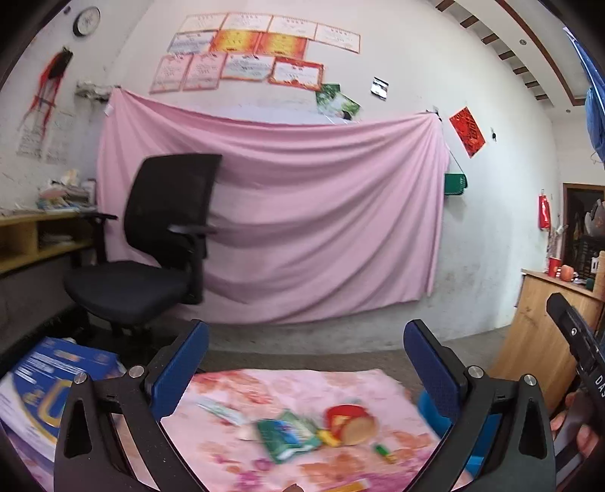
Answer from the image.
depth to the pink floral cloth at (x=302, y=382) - 34.9cm
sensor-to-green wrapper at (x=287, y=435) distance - 21.6cm
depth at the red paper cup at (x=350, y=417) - 23.6cm
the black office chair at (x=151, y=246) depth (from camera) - 82.7cm
